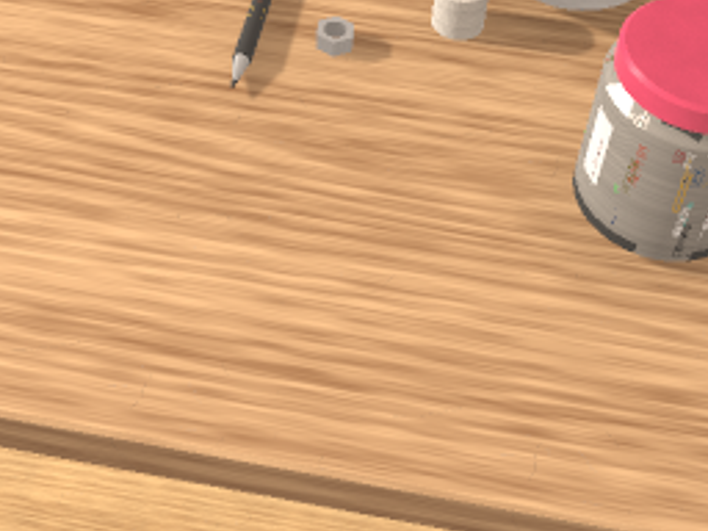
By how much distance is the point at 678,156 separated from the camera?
1.546 feet

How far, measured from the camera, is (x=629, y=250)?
526mm

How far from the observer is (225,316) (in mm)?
503

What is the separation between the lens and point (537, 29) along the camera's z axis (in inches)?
24.66

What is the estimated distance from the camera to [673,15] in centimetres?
48.7

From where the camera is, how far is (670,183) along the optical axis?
0.485m

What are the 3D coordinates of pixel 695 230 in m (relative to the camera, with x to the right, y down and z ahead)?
(0.150, -0.015, 0.507)

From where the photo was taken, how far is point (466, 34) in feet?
2.014

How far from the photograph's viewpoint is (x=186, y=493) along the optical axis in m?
1.239

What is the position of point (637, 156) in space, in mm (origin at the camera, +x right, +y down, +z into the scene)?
(120, -46, 484)

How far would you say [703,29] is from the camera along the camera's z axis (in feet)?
1.583

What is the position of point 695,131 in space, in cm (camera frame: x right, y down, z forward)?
(13.9, -5.4, 46.3)
